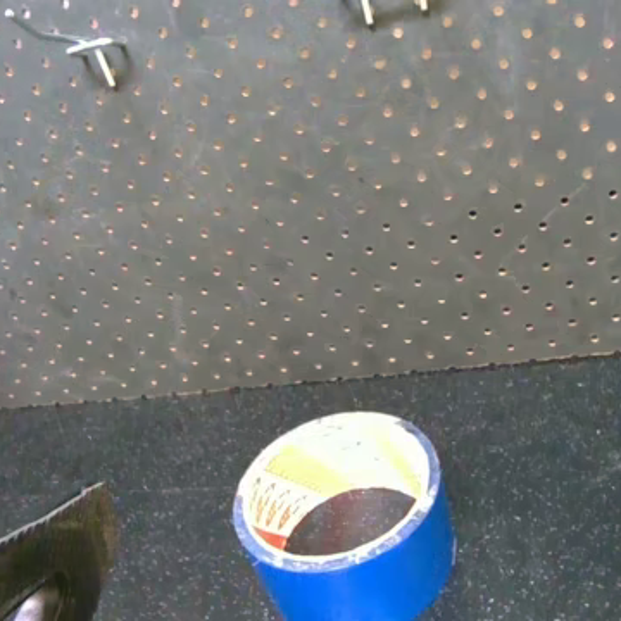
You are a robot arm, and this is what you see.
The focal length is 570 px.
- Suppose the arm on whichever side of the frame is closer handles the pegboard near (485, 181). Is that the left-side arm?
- no
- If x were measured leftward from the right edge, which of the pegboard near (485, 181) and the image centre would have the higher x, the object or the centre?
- the centre
